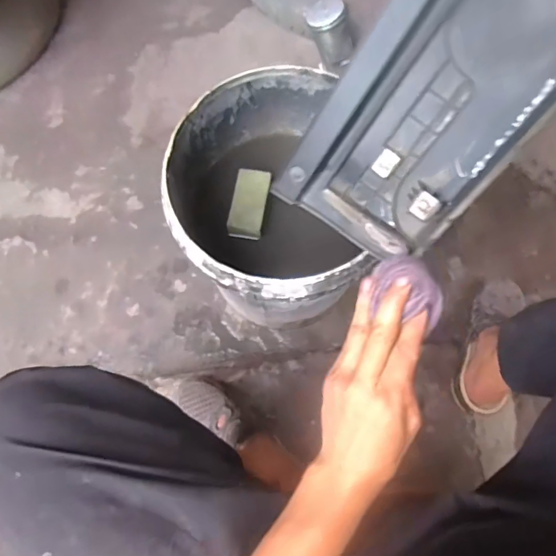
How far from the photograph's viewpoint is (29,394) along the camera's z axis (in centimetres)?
36.2

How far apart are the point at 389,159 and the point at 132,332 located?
2.135ft

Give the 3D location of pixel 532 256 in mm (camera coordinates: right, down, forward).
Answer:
(494, -41, 888)

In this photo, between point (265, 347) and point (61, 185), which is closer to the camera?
point (265, 347)

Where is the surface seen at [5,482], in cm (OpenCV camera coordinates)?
(-20.1, 15.1, 33.8)

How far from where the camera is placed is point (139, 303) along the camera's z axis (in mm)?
884

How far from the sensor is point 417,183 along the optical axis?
1.237 ft

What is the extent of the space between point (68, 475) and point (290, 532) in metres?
0.176

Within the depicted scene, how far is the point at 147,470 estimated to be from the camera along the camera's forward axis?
1.216 feet

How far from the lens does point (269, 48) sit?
3.595ft

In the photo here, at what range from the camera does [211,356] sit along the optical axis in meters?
0.843

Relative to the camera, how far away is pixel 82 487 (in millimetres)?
344

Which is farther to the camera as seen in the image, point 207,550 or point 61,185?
point 61,185

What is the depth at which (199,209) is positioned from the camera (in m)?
0.684

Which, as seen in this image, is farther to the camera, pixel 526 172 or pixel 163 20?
pixel 163 20

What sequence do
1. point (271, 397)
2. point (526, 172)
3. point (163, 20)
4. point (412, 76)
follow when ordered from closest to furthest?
point (412, 76) → point (271, 397) → point (526, 172) → point (163, 20)

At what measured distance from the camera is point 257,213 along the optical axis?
65.9cm

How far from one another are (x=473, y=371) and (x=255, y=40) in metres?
0.874

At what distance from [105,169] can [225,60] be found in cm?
38.0

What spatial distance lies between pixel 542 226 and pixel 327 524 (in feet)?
2.619

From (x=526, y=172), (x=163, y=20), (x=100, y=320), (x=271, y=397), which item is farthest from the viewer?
(x=163, y=20)

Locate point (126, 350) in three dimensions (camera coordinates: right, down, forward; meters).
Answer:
(-0.283, 0.136, 0.853)

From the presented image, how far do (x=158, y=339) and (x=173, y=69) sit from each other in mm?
620
